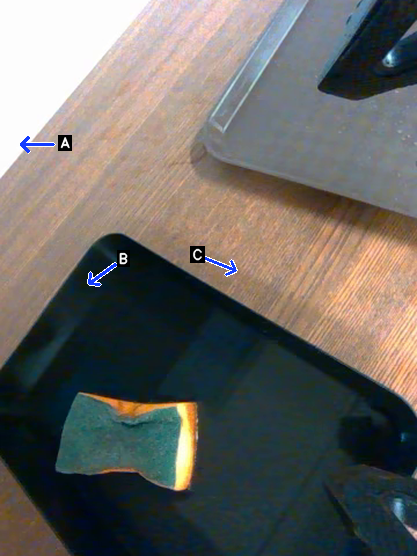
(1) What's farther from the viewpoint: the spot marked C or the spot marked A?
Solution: the spot marked A
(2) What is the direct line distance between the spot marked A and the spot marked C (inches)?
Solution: 13.4 in
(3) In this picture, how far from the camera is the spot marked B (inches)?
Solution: 12.7 in
